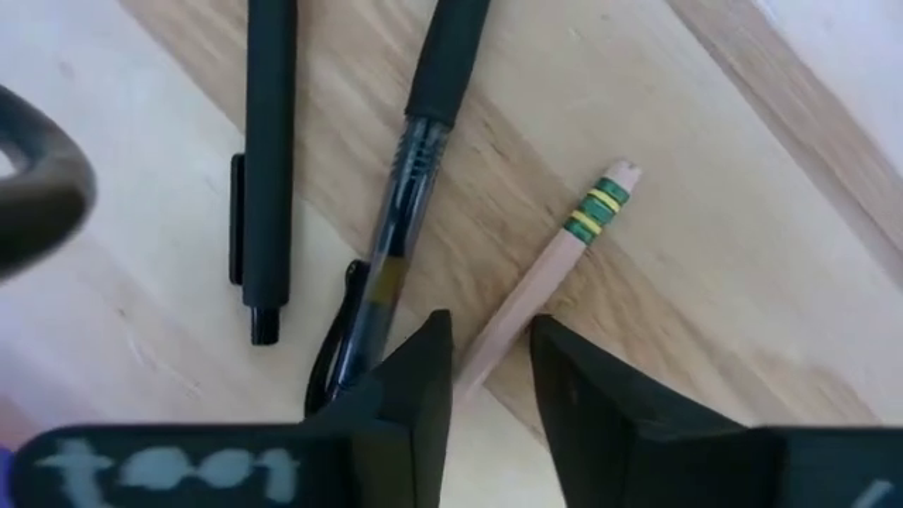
**Question:** The pencil at (549, 275) - right of the hand or not? True or false?
**Answer:** True.

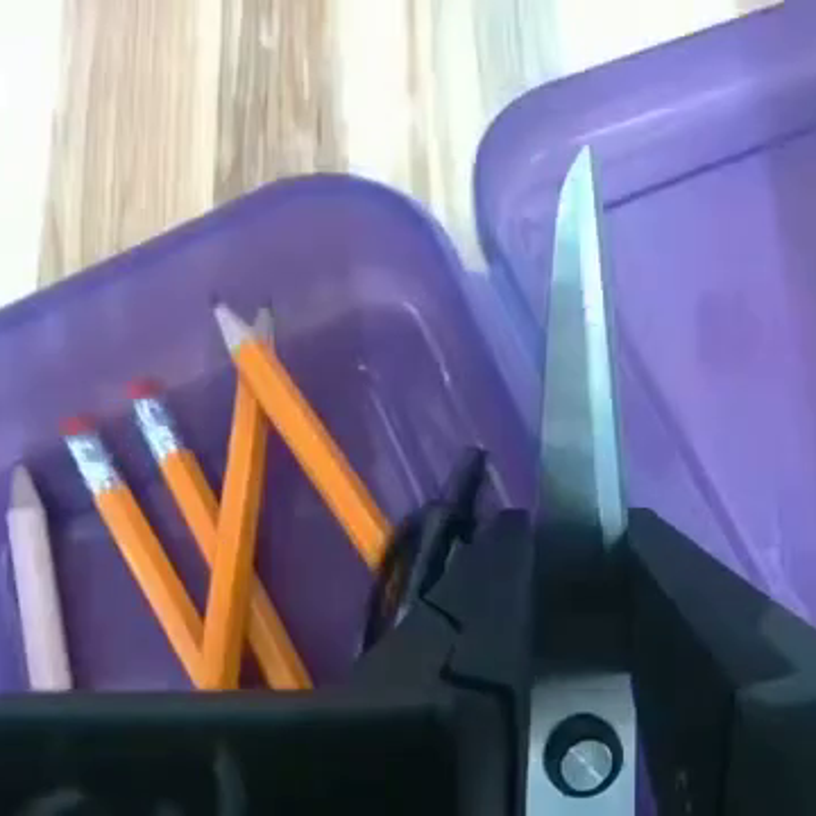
**Question:** The pencils at (200, 533) - right of the hand or not? True or false?
**Answer:** False.

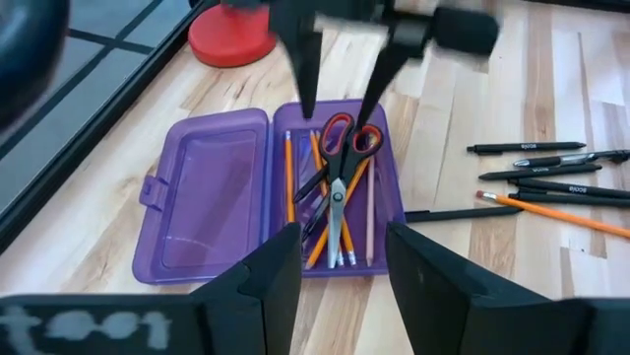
**Question:** The tray at (394, 197) - right of the hand or not? True or false?
**Answer:** True.

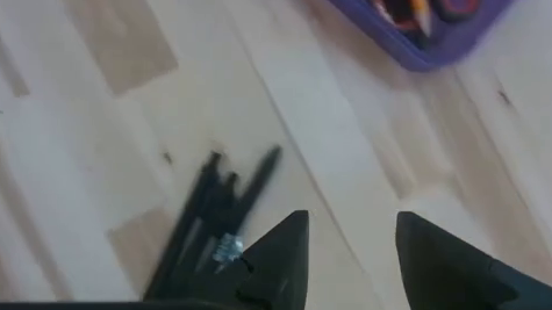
**Question:** The bunched black pens at (212, 215) - right of the hand or not? True or false?
**Answer:** False.

